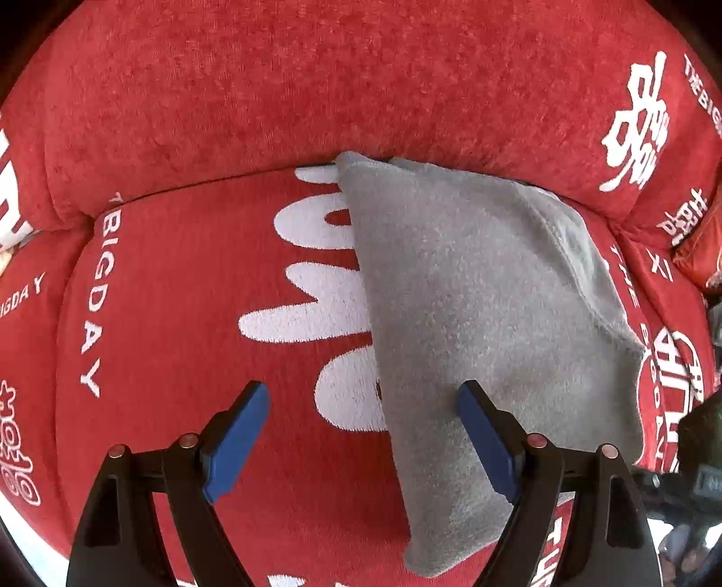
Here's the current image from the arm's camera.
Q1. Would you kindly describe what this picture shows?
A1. A gripper with two blue-padded fingers is held over a red, sofa-like surface with white lettering, where a grey cloth is lying.

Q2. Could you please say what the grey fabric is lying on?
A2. The grey fabric is lying on the red surface with white lettering.

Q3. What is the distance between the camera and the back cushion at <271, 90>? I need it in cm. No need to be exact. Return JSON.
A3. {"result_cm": 14}

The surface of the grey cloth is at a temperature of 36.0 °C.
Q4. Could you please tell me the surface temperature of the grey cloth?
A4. 36.0 °C

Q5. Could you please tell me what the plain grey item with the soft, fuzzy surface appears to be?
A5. A piece of grey cloth

